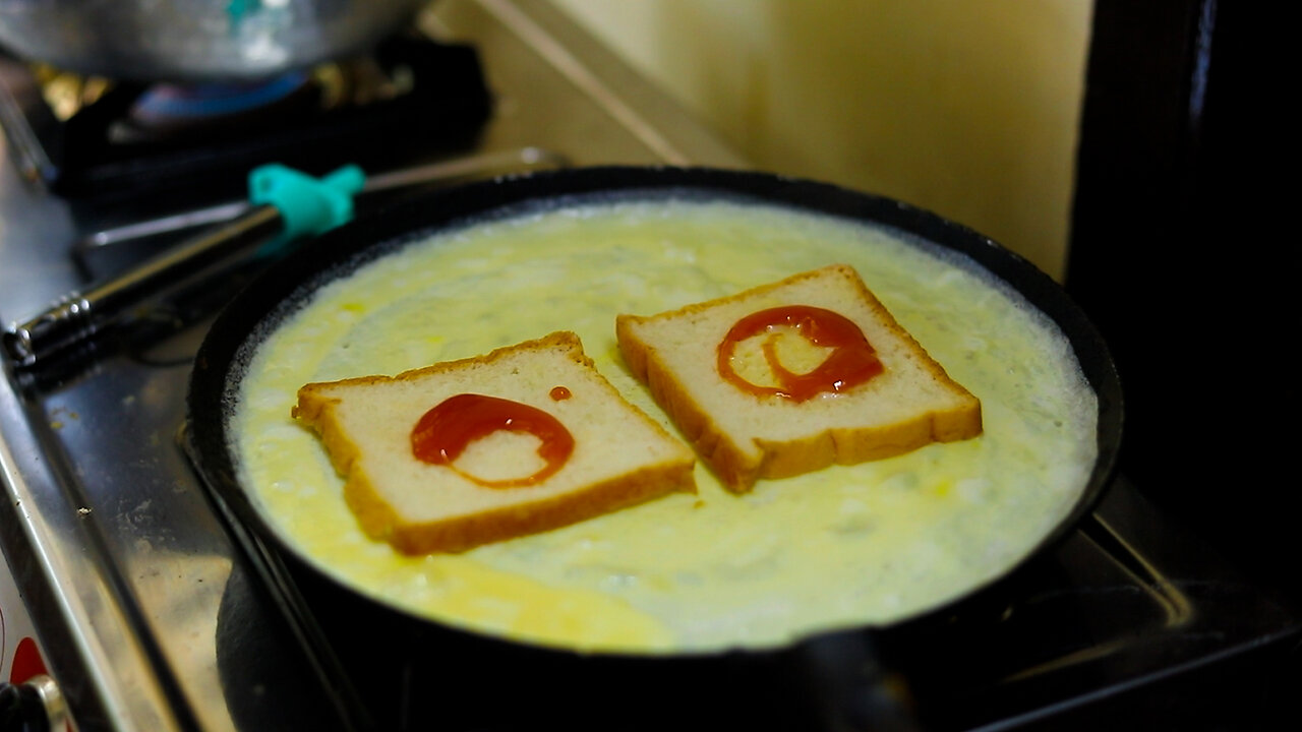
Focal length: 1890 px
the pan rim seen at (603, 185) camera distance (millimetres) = 663
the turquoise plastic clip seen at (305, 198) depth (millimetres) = 701
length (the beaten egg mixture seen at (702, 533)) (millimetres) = 239
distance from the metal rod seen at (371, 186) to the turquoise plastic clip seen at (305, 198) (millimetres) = 69
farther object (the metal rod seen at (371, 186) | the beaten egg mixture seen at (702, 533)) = metal rod
